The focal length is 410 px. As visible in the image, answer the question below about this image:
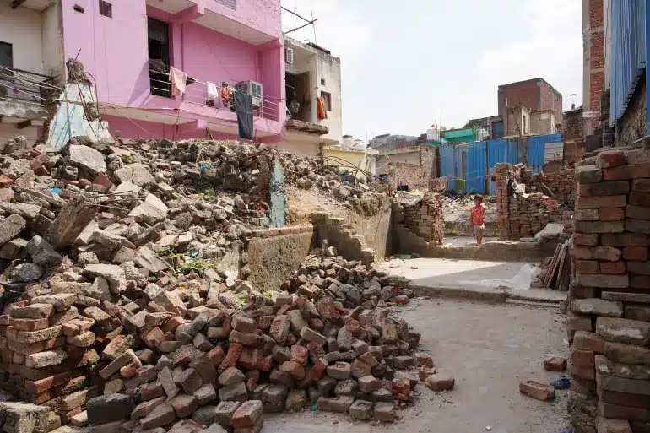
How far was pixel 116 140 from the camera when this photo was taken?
9.35m

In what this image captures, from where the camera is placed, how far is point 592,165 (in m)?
3.06

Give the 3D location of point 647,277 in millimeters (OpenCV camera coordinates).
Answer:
(2165, 407, 2754)

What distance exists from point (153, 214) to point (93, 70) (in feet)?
26.0

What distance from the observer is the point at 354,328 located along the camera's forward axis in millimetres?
4465

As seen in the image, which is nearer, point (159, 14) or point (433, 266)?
point (433, 266)

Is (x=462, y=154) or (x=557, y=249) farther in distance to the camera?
(x=462, y=154)

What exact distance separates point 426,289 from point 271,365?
414cm

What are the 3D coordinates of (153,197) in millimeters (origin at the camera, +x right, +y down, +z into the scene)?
(-2952, -319, 7059)

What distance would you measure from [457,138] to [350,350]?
29.6 meters

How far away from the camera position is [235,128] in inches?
641

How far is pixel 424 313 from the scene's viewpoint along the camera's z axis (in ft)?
21.1

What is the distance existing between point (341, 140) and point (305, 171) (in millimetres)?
10738

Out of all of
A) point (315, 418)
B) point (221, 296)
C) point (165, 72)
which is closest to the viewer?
point (315, 418)

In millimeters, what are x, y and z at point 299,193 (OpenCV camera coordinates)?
(-667, -590, 10641)

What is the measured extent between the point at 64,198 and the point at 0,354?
2.79 m

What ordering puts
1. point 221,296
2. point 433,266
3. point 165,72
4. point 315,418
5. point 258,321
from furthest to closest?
point 165,72 → point 433,266 → point 221,296 → point 258,321 → point 315,418

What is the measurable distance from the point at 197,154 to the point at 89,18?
592cm

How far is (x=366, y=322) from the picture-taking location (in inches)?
189

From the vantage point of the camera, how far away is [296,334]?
4297 millimetres

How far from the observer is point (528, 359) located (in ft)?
14.8

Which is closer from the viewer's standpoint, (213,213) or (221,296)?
(221,296)

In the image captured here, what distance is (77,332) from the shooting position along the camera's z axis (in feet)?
13.3
